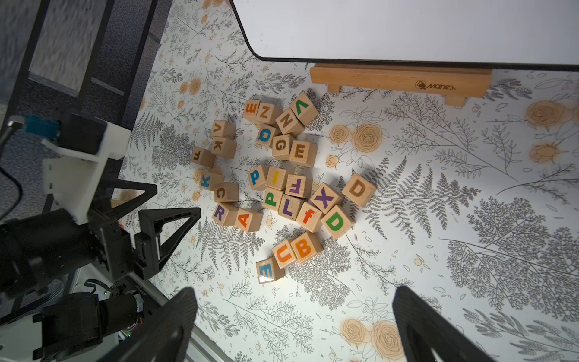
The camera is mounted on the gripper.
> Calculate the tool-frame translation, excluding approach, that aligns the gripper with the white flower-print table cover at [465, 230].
192 millimeters right, 58 millimeters down
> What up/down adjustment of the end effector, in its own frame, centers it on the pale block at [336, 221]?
70 millimeters down
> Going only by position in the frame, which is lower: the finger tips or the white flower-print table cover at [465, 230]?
the finger tips
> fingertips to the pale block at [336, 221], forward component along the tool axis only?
148 millimeters
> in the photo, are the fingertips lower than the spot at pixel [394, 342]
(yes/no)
no
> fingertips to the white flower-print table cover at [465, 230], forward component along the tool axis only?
119 millimeters
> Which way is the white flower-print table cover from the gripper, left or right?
right
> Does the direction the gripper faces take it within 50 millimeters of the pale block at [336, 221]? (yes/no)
no
